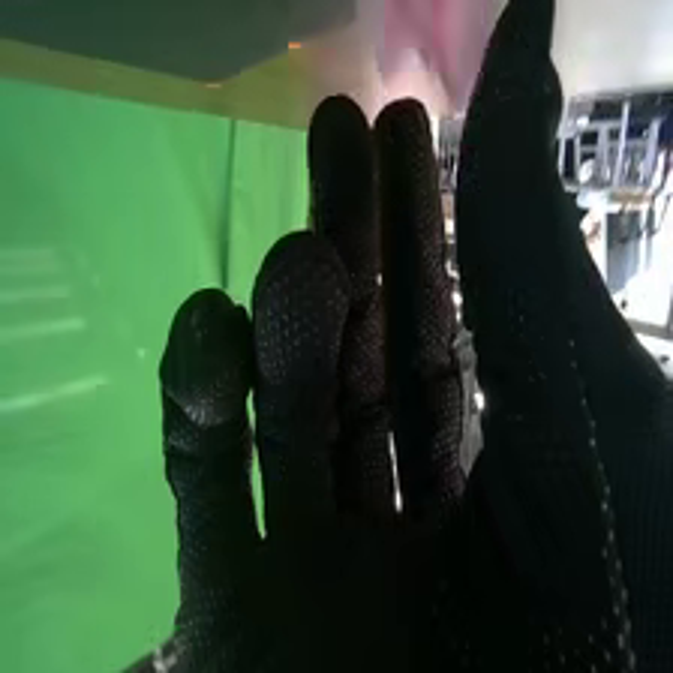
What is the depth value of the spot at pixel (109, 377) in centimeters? 102.8 centimeters.
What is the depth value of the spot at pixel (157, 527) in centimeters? 119.3 centimeters.
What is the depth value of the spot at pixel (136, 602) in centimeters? 119.0 centimeters.
